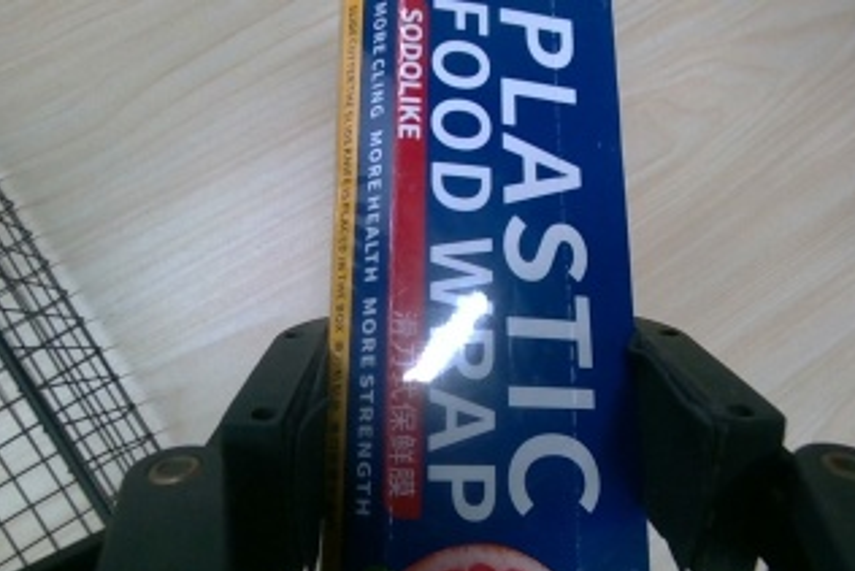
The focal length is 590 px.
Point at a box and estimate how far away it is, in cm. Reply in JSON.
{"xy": [485, 529], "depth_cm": 8.2}
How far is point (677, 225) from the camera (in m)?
0.274
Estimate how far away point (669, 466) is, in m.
0.081
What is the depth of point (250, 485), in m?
0.072
